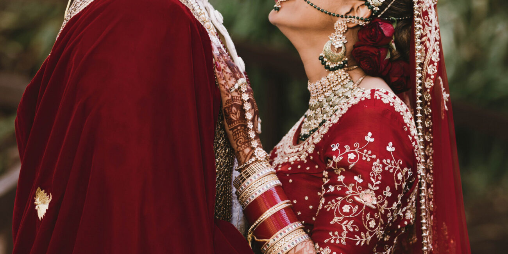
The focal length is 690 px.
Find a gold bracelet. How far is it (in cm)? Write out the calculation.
Location: (265, 217)
Opposite edges: (247, 235), (289, 200)
Size in the image = √((289 − 247)² + (235 − 200)²) = 55 px
Real size ≈ 6.9 cm
Depth = focal length × real size ÷ size in the image = 690 × 6.9 ÷ 55 = 86.6 cm
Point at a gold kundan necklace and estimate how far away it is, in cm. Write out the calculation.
Location: (327, 99)
Opposite edges: (299, 138), (355, 66)
Size in the image = √((355 − 299)² + (138 − 66)²) = 91 px
Real size ≈ 13.2 cm
Depth = focal length × real size ÷ size in the image = 690 × 13.2 ÷ 91 = 100.1 cm
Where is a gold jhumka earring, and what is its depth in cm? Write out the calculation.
Location: (337, 42)
Opposite edges: (327, 69), (350, 18)
Size in the image = √((350 − 327)² + (69 − 18)²) = 56 px
Real size ≈ 8.2 cm
Depth = focal length × real size ÷ size in the image = 690 × 8.2 ÷ 56 = 101.0 cm
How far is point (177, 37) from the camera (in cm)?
76.9
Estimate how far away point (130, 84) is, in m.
0.737
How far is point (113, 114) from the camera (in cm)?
73.1
